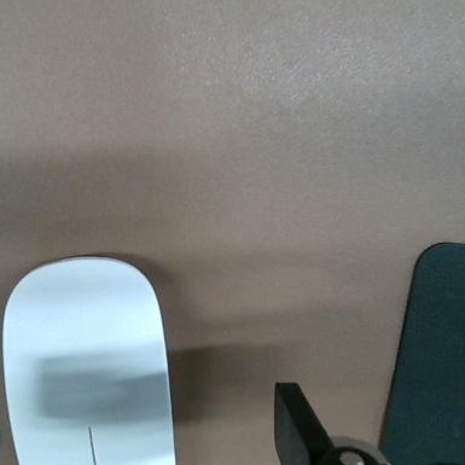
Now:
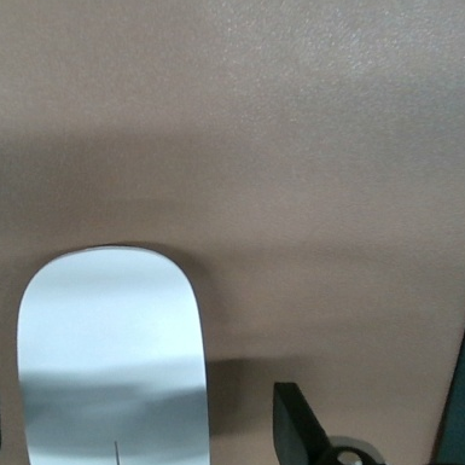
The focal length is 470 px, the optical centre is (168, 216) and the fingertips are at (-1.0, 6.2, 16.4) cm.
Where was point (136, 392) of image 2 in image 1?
[105, 385]
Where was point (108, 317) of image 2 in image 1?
[81, 319]
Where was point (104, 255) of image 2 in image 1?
[78, 265]
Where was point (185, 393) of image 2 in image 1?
[150, 386]
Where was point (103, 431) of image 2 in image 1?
[79, 420]
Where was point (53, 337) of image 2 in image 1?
[35, 338]
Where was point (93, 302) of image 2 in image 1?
[68, 306]
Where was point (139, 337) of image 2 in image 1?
[110, 337]
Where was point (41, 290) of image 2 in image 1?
[24, 297]
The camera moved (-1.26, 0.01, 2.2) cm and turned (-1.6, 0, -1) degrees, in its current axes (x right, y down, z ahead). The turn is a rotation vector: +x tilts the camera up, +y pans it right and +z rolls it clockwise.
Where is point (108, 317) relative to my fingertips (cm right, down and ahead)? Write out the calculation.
Same point in image 1: (81, 319)
Lens distortion: small
Without the rotation = (81, 319) rotated by (1.6, 0, 1) degrees = (80, 304)
Shift in x = 80 - 108 = -28 px
Pixels from centre = 80 - 168 = -88 px
Depth = (focal length * move right - pixels from centre * move ahead) / shift = (470 * (-1.26) - (-88) * 2.2) / (-28) = (-592.2 - (-193.6)) / (-28) = -398.6 / (-28) = 14.2 cm
Right of the camera = (x - centre x) * depth / focal length = (108 - 168) * 14.2 / 470 = -1.8 cm
Down from the camera = (y - centre y) * depth / focal length = (317 - 216) * 14.2 / 470 = 3.1 cm
From the fingertips = (right, down, depth) - fingertips = (-1.8, 3.1, 14.2) - (-1.0, 6.2, 16.4) = (-0.8, -3.1, -2.2) cm
Between the fingers? no
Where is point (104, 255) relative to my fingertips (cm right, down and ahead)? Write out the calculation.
Same point in image 1: (78, 265)
Lens distortion: small
Without the rotation = (78, 265) rotated by (1.6, 0, 1) degrees = (77, 250)
Shift in x = 77 - 104 = -27 px
Pixels from centre = 77 - 168 = -91 px
Depth = (focal length * move right - pixels from centre * move ahead) / shift = (470 * (-1.26) - (-91) * 2.2) / (-27) = (-592.2 - (-200.2)) / (-27) = -392 / (-27) = 14.5 cm
Right of the camera = (x - centre x) * depth / focal length = (104 - 168) * 14.5 / 470 = -2.0 cm
Down from the camera = (y - centre y) * depth / focal length = (255 - 216) * 14.5 / 470 = 1.2 cm
From the fingertips = (right, down, depth) - fingertips = (-2.0, 1.2, 14.5) - (-1.0, 6.2, 16.4) = (-1.0, -5.0, -1.9) cm
Between the fingers? no
